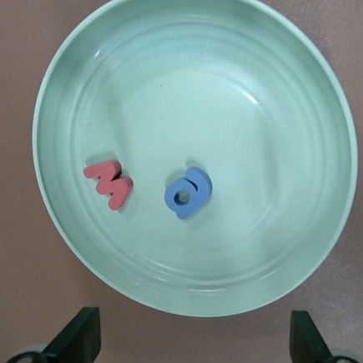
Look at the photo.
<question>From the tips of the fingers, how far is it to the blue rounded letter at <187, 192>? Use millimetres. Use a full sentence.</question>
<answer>From the end effector fingertips to the blue rounded letter at <187, 192> it is 88 mm.</answer>
